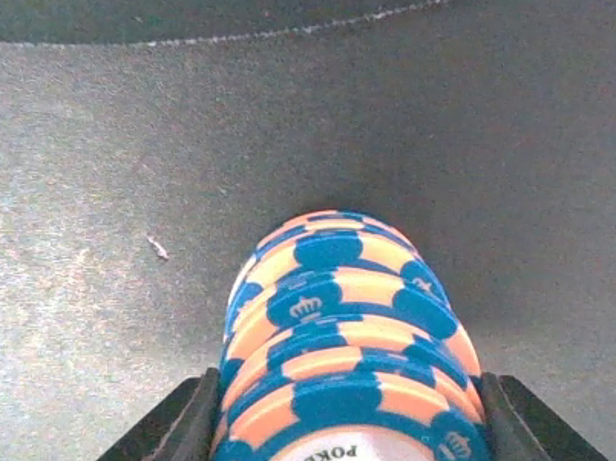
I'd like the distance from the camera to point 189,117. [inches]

4.2 in

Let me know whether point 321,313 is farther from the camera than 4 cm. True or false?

True

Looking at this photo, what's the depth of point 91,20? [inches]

3.9 in

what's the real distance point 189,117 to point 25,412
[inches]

2.7 in

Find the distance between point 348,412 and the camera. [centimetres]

7.2 cm

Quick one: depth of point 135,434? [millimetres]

72 mm

